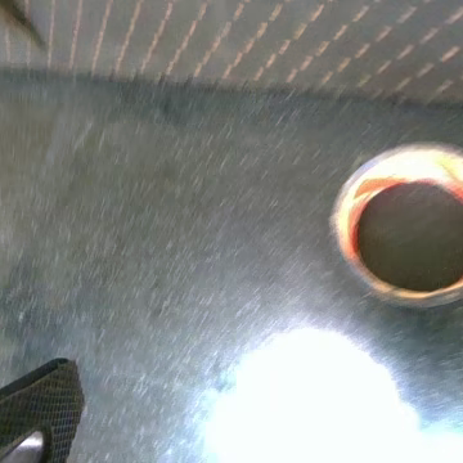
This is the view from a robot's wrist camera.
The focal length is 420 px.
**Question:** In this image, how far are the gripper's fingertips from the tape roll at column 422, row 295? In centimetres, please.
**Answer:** approximately 18 centimetres

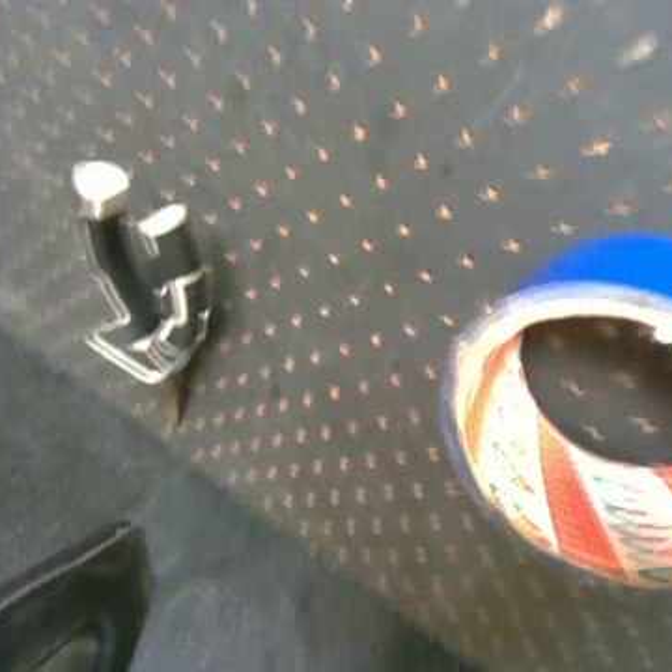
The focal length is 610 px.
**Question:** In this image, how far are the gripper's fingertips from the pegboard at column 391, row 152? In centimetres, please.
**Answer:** approximately 14 centimetres

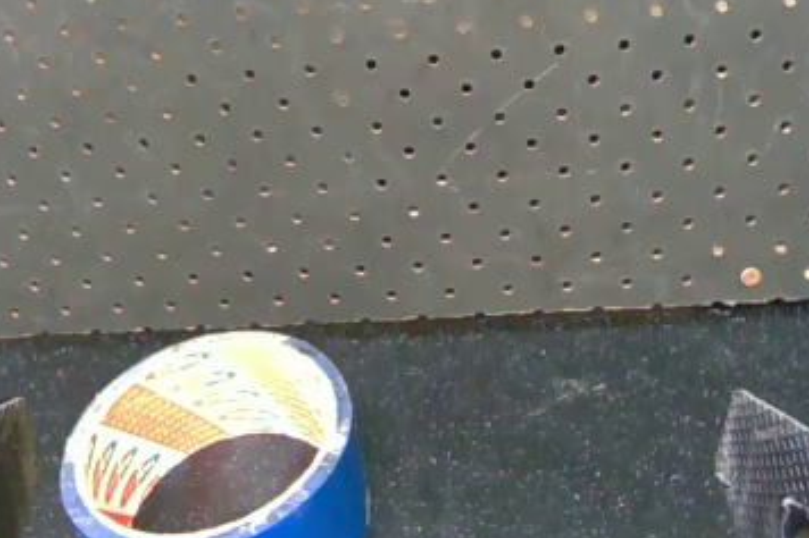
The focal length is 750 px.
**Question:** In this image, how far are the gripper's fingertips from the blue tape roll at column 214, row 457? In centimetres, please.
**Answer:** approximately 21 centimetres

